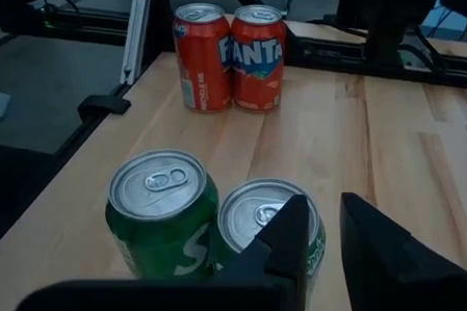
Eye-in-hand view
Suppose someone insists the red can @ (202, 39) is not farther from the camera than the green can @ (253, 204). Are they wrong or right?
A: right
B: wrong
B: wrong

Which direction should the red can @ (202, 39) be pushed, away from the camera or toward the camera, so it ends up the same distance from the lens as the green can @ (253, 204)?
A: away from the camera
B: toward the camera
B: toward the camera

